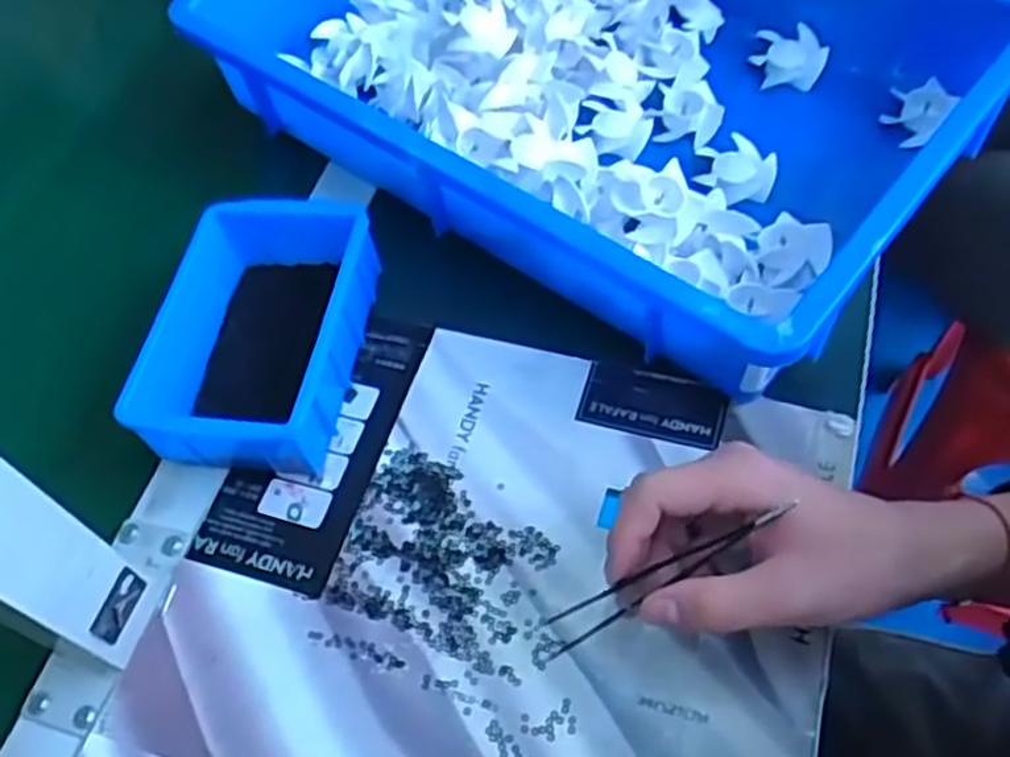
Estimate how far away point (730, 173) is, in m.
0.522
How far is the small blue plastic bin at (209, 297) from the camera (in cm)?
47.6
